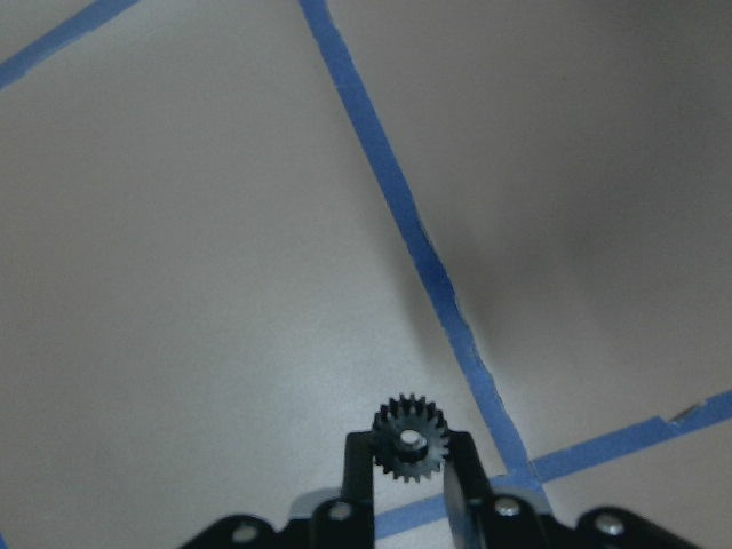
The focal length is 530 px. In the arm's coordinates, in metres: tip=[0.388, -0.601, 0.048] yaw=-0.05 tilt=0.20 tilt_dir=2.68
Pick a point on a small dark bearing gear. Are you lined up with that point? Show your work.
Small dark bearing gear: pixel (410, 431)
Where the gripper would land: (407, 465)
Offset right in the image ≈ 0.000 m
Offset up in the image ≈ 0.010 m
Image right, in the arm's axes = (cos(yaw), sin(yaw)) = (cos(-0.05), sin(-0.05)) = (0.999, -0.050)
Image up, in the arm's axes = (-sin(yaw), cos(yaw)) = (0.050, 0.999)
Move = offset right * image right + offset up * image up = 0.000 * (0.999, -0.050) + 0.010 * (0.050, 0.999) = (0.001, 0.010) m
Goal = tip + move = (0.388, -0.601) + (0.001, 0.010) = (0.389, -0.591) m
Length of the move = sqrt(0.001^2 + 0.010^2) = 0.010 m
Lined up (within 0.02 m)? 0.010 < 0.02, so yes
